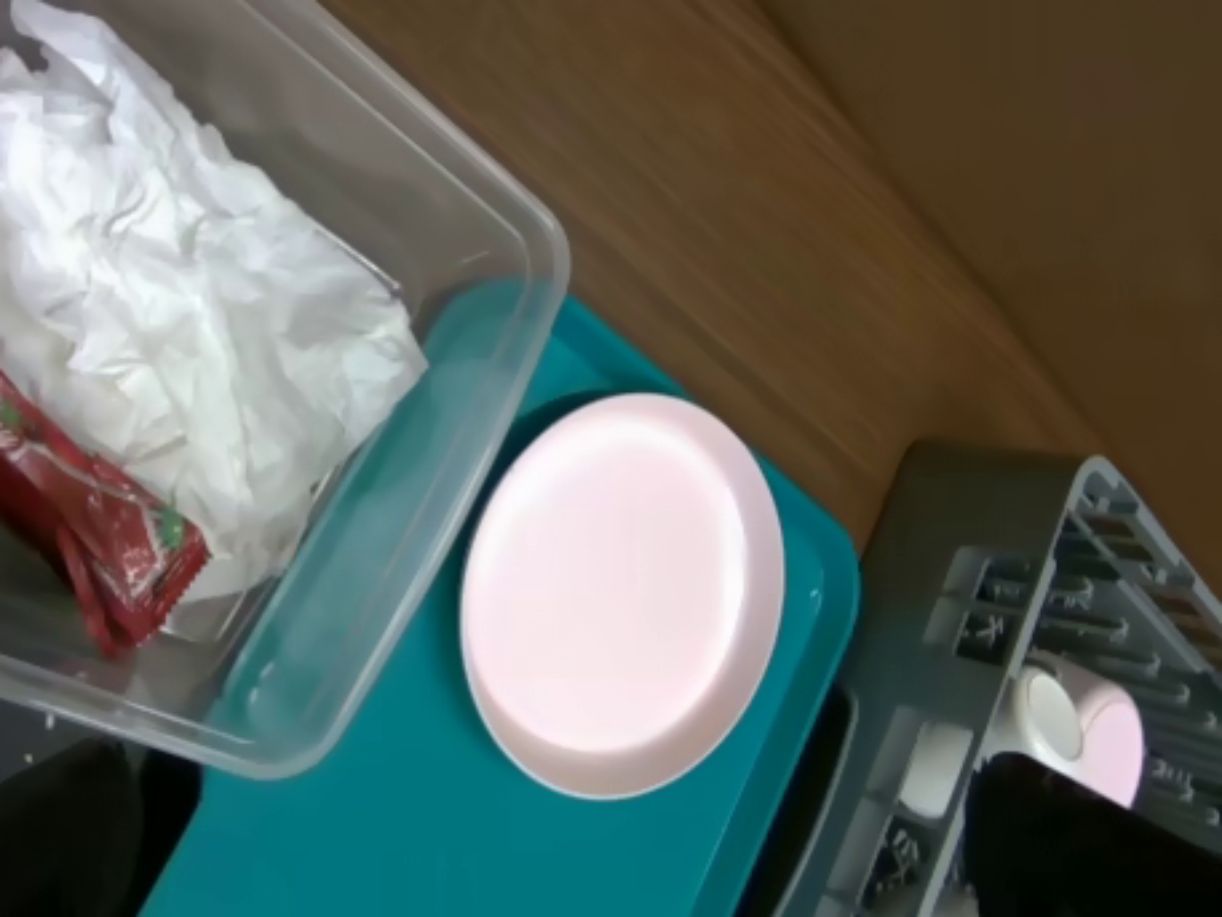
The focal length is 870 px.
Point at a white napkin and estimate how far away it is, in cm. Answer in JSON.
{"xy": [175, 314], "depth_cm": 27.5}
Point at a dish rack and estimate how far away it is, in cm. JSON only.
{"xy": [1025, 560], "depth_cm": 45.1}
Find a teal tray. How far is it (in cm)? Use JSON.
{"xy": [402, 851], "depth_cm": 36.9}
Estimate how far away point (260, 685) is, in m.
0.32
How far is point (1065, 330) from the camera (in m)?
0.57
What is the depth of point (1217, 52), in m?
0.37
